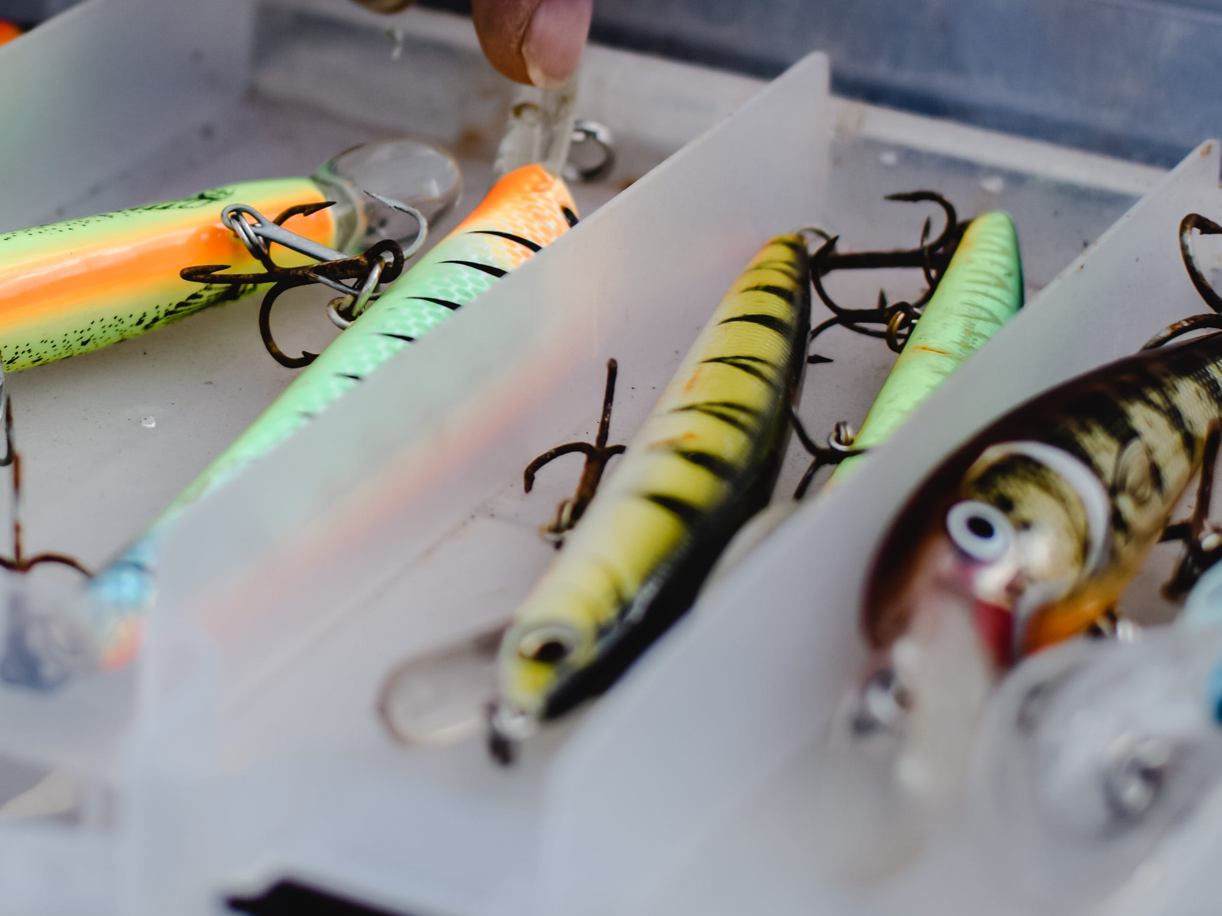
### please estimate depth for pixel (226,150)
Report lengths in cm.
52.7 centimeters

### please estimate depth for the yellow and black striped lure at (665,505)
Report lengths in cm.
39.8 centimeters

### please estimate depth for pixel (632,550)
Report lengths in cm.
39.1 centimeters

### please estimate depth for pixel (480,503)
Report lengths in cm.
42.8 centimeters

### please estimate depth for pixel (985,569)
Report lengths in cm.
37.7 centimeters

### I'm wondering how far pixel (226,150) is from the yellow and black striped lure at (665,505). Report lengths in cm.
14.4 centimeters

